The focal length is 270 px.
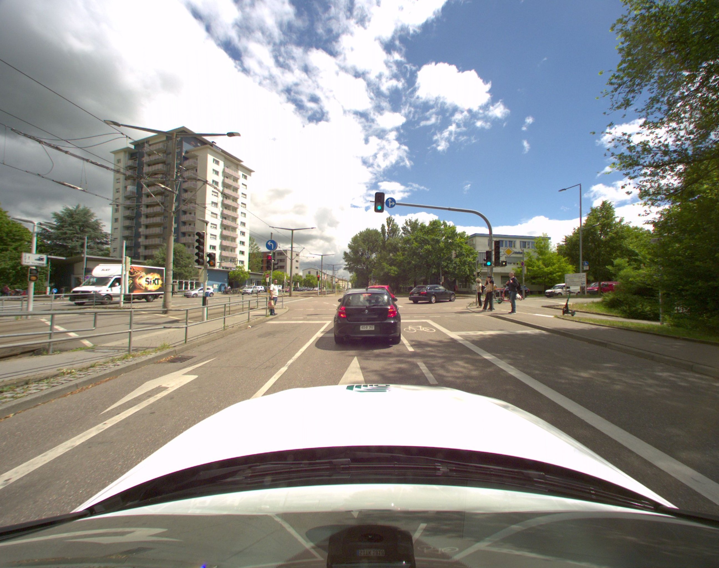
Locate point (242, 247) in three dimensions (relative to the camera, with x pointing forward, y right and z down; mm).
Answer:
(76931, -34902, -9841)

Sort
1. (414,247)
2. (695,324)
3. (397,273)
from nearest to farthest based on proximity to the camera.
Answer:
(695,324) → (414,247) → (397,273)

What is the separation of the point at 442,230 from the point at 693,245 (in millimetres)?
36551

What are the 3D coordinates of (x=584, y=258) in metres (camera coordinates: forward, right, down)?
(25.57, 20.94, -2.22)

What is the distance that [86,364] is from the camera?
469cm

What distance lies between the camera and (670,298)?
7.95 meters

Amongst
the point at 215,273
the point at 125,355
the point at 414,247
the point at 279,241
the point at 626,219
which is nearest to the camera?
the point at 125,355

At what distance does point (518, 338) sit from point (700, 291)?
472 centimetres

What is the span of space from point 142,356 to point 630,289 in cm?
2495

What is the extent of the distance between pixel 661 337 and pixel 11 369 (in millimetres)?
13195

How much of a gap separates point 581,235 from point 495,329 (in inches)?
955

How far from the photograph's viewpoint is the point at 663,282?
308 inches

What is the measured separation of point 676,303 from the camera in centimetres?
763

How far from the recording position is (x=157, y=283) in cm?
2458

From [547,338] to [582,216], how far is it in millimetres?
23317

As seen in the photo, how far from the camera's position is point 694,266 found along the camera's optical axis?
7102 mm

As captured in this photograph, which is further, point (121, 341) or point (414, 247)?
point (414, 247)

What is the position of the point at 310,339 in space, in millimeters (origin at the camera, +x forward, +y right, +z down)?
(7352, -1466, 1543)

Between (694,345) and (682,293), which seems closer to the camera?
(694,345)

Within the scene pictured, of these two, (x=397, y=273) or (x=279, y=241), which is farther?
(x=397, y=273)

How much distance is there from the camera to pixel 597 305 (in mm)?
18021

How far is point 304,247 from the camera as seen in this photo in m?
38.5

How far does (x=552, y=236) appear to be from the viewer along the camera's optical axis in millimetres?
49015
